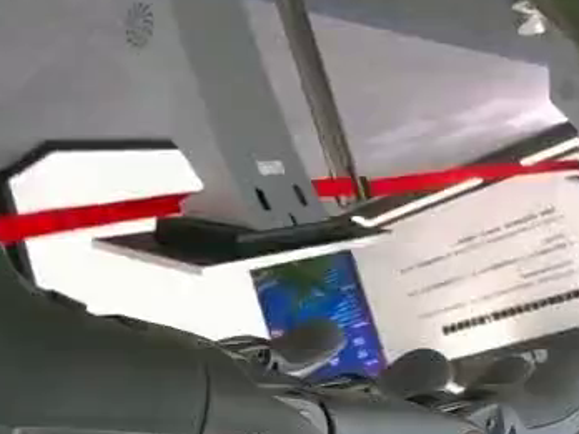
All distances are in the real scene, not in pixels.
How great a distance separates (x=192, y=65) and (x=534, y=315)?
561.7cm

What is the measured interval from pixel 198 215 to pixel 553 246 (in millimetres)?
5413

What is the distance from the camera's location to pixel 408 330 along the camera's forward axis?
23.094 ft

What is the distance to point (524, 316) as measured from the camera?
20.847 feet

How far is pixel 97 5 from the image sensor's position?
237.3 cm

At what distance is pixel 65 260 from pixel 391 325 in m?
4.42

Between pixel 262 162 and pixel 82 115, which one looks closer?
pixel 262 162

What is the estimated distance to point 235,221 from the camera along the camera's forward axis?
132.6 cm

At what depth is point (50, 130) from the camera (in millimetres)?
3317

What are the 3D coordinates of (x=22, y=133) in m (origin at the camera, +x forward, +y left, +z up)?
(3.265, 1.087, 0.352)

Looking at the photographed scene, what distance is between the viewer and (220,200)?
134.7 cm

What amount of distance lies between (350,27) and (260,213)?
1803mm

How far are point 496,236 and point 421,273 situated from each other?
33.67 inches

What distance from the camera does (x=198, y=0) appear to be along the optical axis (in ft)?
4.65

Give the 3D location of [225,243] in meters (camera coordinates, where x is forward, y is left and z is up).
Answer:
(1.241, 0.099, -0.043)

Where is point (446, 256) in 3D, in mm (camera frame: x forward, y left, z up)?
(6763, -1511, -384)

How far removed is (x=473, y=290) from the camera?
6.62 m

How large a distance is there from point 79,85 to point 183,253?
6.243ft

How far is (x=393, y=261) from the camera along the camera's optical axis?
23.248ft

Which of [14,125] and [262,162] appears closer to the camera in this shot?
[262,162]
